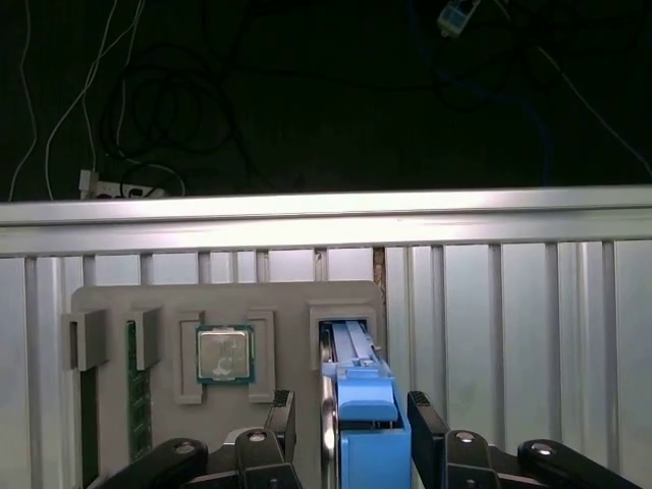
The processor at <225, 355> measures 1.4 inches across.
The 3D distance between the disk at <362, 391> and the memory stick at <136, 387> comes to 7.1 inches.
